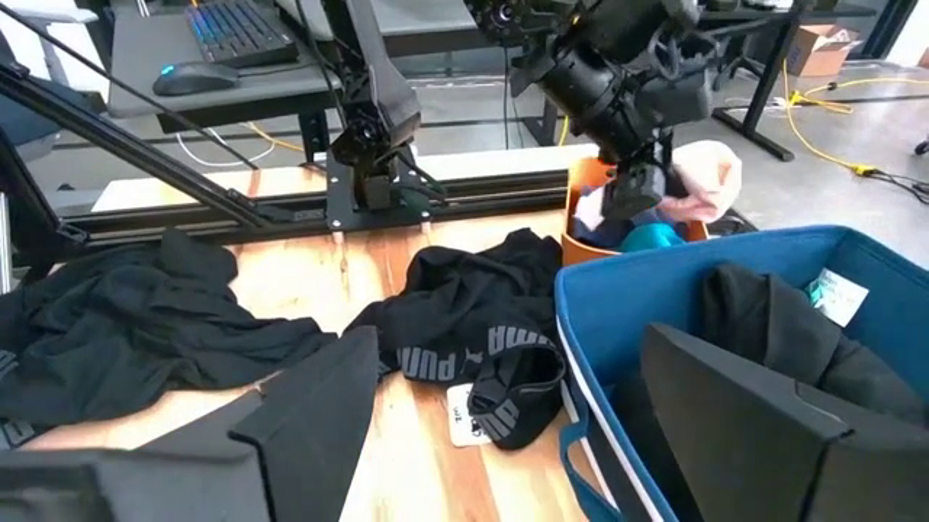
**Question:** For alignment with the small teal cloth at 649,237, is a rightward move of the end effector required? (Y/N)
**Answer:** Y

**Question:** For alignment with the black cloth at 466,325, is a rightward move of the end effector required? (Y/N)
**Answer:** N

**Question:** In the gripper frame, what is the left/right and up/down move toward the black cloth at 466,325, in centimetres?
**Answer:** left 1.8 centimetres and down 14.0 centimetres

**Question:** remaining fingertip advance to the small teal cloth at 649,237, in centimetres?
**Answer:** about 35.4 centimetres

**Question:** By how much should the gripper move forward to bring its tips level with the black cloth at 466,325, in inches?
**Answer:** about 10.5 inches

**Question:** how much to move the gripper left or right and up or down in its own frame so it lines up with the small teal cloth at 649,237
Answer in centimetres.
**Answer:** right 16.4 centimetres and down 8.7 centimetres

